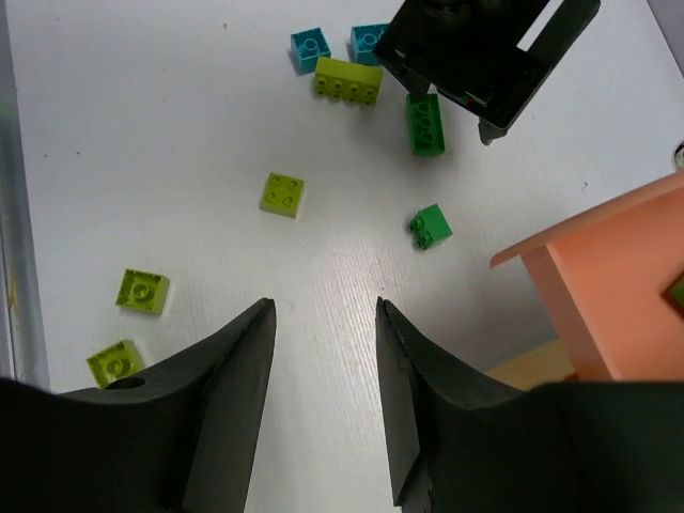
Would 'it's to the right of the green brick at (425, 133)' be a correct hint for locating the lime brick at (283, 191) in this photo?
Answer:
no
If the robot finishes with the lime brick at (283, 191) and moves on to the green brick at (425, 133), is its sideways motion in the image to the right or left?
Answer:
right
